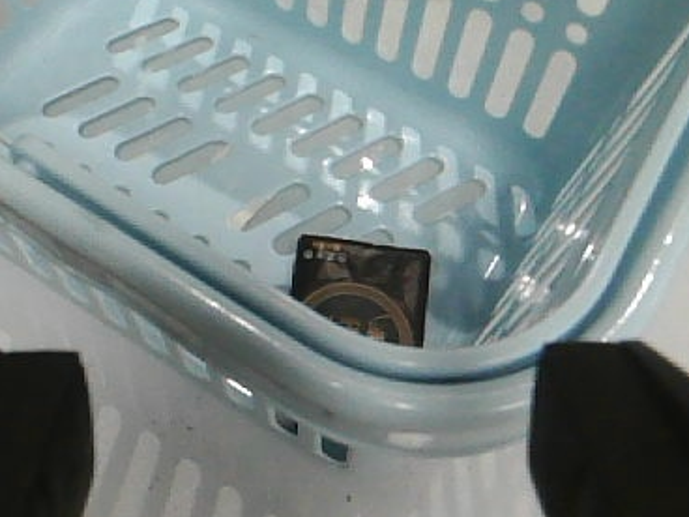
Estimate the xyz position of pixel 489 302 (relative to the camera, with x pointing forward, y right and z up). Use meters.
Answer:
(0.399, 0.061, -0.018)

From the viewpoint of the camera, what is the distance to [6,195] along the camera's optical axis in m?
0.205

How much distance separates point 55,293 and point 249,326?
225mm

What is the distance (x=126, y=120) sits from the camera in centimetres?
42.6

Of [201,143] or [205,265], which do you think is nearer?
[205,265]

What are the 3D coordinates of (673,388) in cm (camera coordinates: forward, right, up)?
(10.1, 3.4, -1.3)

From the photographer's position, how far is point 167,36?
451 millimetres

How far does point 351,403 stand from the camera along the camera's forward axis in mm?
188

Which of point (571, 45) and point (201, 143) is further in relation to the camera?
point (201, 143)

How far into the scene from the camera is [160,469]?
364 millimetres

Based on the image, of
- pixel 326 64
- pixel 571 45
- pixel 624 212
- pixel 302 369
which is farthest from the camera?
pixel 326 64

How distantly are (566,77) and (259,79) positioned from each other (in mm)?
146

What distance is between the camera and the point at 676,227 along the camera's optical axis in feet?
0.692

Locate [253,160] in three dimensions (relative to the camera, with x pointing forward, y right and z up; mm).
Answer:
(423, -42, 45)

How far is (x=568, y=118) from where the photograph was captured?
38.7 centimetres

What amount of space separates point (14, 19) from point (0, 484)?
37.7 cm

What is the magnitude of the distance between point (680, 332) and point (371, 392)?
10.23 inches

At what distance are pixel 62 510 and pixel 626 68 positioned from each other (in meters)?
0.291

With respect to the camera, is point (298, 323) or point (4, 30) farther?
point (4, 30)

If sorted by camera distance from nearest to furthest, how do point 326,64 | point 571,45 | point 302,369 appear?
1. point 302,369
2. point 571,45
3. point 326,64

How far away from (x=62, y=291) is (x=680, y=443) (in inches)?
12.88

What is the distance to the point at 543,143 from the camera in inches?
16.00

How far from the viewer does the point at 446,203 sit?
0.421 m
